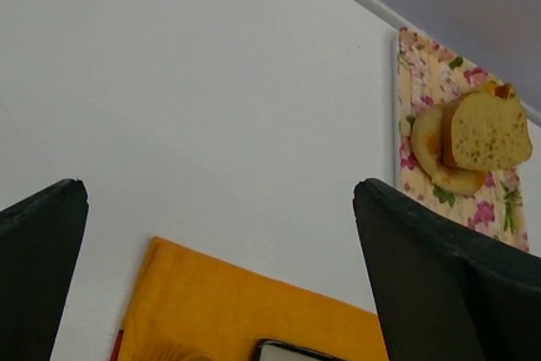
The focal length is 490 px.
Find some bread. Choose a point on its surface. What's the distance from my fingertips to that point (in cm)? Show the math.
Where the fingertips would meet: at (219, 187), depth ≈ 14.9 cm
Bread: at (484, 125), depth ≈ 52.3 cm
Ahead = object depth - fingertip depth = 52.3 - 14.9 = 37.4 cm
Right of the fingertips ≈ 26.9 cm
Down from the fingertips ≈ -2.4 cm
Straight-line distance = √(ahead² + right² + down²) = √(37.4² + 26.9² + (-2.4)²) = 46.1 cm
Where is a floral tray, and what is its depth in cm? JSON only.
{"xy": [433, 75], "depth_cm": 62.2}
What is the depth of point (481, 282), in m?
0.08
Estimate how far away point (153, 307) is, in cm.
34.7
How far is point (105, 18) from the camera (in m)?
0.41
